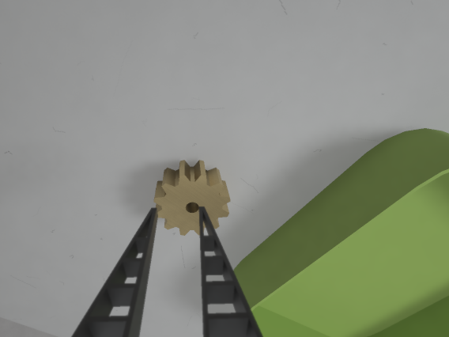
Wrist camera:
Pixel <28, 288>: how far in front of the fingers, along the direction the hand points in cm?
6.0 cm
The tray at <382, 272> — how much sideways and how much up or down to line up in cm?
21.0 cm to the right, 14.7 cm down
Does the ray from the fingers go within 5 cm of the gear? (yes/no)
Yes
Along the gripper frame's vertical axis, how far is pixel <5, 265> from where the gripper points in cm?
11.8 cm down
